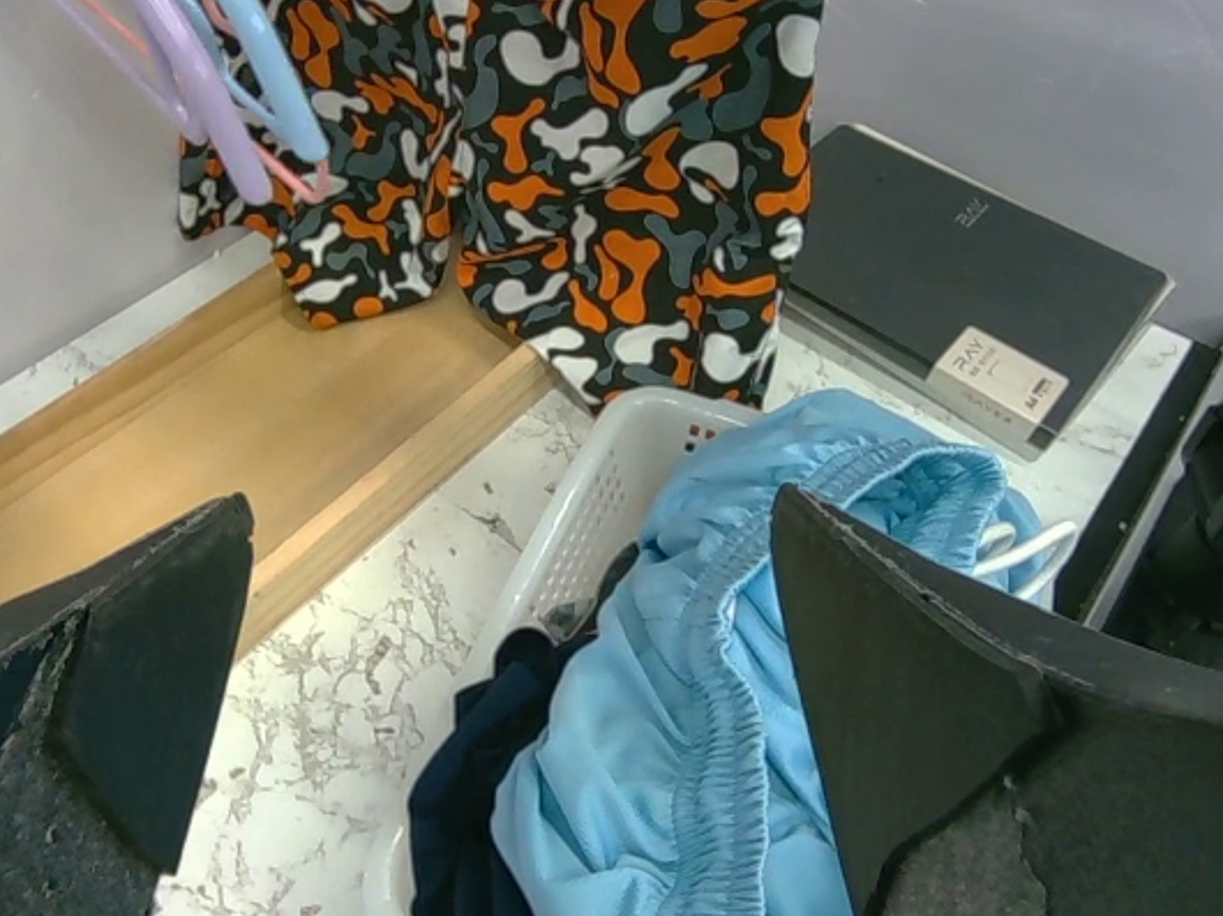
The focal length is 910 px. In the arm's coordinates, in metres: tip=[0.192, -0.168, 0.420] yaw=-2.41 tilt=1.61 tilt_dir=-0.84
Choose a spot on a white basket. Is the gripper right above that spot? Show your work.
White basket: at (631, 455)
Spot straight below the gripper: (541, 892)
Error right in the picture ≈ 0.058 m
Error up in the picture ≈ 0.269 m
Picture right, in the arm's axes = (cos(yaw), sin(yaw)) = (cos(-2.41), sin(-2.41)) = (-0.744, -0.668)
Picture up, in the arm's axes = (-sin(yaw), cos(yaw)) = (0.668, -0.744)
Move = error right × picture right + error up × picture up = 0.058 × (-0.744, -0.668) + 0.269 × (0.668, -0.744) = (0.137, -0.239) m
Target = tip + move = (0.192, -0.168) + (0.137, -0.239) = (0.329, -0.407) m
Length of the move = √(0.137² + (-0.239)²) = 0.275 m
Lined up (within 0.02 m)? 0.275 ≥ 0.02, so no
